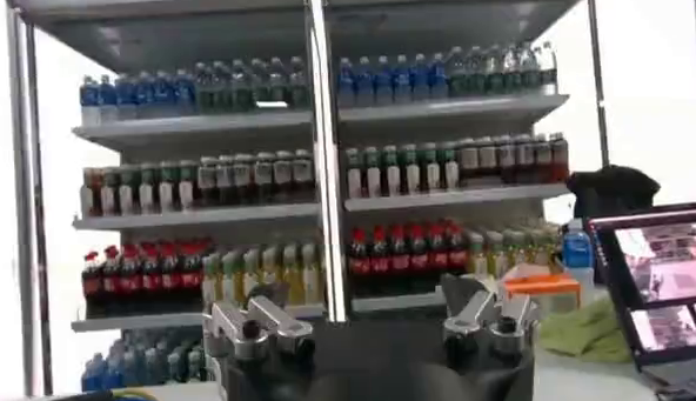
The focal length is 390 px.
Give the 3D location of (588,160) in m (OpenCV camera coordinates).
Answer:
(1.224, -0.203, 1.942)

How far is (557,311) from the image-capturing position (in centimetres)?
77.2

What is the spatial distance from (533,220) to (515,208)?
0.329 ft

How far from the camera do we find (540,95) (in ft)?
4.80

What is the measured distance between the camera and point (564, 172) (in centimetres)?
145.1

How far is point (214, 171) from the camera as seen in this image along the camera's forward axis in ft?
4.75

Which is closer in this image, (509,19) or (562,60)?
(509,19)

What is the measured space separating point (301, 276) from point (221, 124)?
2.092ft

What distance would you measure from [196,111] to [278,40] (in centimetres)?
42.9

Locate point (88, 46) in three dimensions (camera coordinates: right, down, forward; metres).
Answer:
(-1.035, -0.614, 1.570)

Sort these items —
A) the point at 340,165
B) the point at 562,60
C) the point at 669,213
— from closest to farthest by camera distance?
the point at 669,213
the point at 340,165
the point at 562,60

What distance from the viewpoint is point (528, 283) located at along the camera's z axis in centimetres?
80.1

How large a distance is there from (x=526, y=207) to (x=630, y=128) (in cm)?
82.7

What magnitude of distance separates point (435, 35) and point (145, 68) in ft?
4.24

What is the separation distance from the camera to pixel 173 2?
1355 mm

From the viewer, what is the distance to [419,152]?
4.752 ft

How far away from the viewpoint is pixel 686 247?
0.62m

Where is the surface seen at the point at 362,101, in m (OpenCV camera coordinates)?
(0.057, -0.376, 1.491)

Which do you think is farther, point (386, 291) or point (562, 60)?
point (562, 60)

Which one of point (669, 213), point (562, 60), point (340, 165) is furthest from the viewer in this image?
point (562, 60)

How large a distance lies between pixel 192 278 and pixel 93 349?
43.20 inches

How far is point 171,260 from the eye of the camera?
1416 mm
